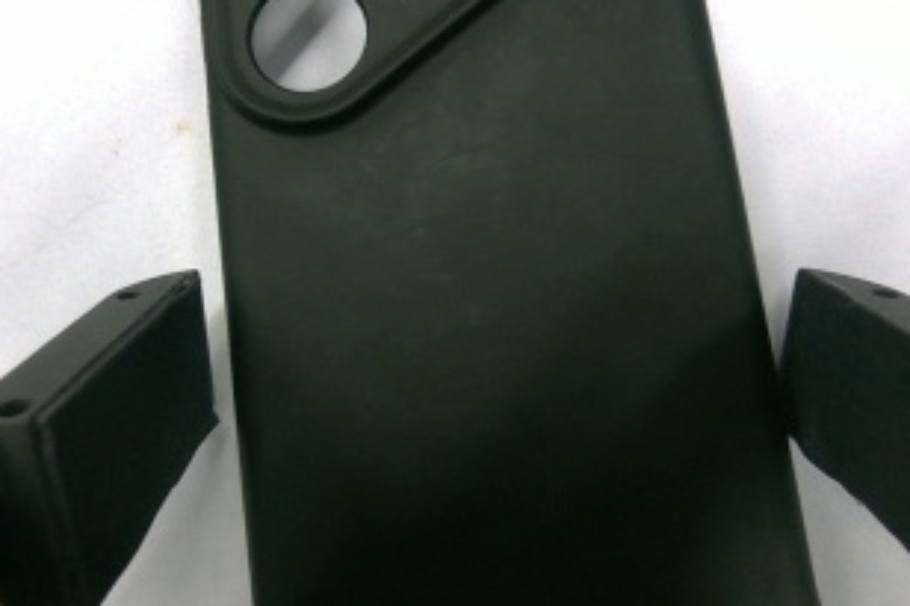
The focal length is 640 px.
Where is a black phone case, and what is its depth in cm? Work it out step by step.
Position in the image: (512, 424)
Edge pixels: (224, 274), (745, 229)
Apparent size = sqrt((745 - 224)^2 + (274 - 229)^2) = 523 px
Physical size: about 8.2 cm
Depth = focal length * physical size / apparent size = 640 * 8.2 / 523 = 10.0 cm
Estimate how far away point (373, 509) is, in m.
0.10
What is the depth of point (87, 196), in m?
0.11
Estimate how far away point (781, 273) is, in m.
0.10
